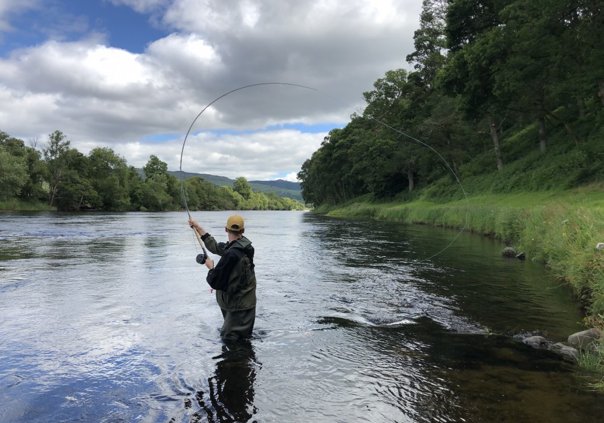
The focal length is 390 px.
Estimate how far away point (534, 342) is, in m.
6.355
